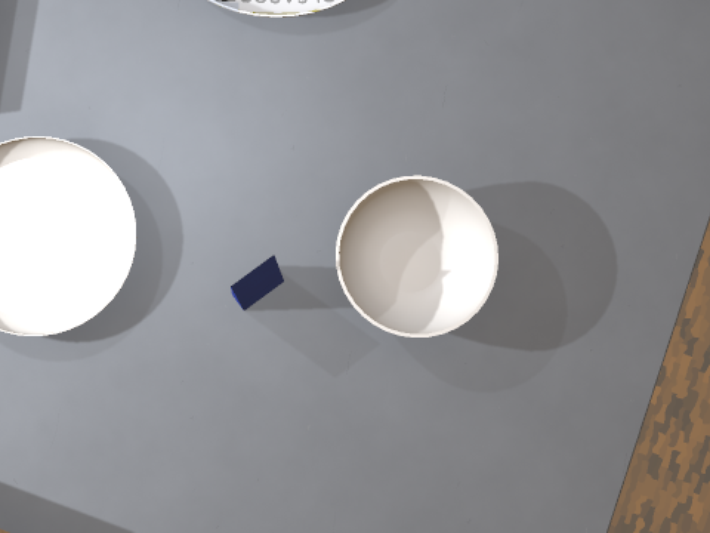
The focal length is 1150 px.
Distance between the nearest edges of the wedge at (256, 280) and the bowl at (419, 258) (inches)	1.9 inches
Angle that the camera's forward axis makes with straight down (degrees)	8 deg
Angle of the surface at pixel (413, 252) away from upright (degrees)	90 deg
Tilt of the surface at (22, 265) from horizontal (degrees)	0 deg
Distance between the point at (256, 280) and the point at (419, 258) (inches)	6.0 inches
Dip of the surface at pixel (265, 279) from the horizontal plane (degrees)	77 deg
